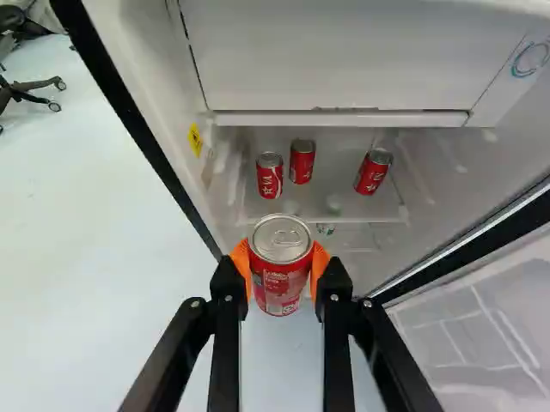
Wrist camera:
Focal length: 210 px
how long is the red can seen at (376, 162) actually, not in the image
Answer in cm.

approx. 10.7 centimeters

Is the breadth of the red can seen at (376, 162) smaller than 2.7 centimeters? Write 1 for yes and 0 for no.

0

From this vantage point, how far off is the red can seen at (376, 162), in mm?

approx. 424 millimeters

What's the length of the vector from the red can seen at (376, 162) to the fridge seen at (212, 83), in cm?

approx. 34.1 centimeters

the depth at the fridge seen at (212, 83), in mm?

approx. 214 millimeters

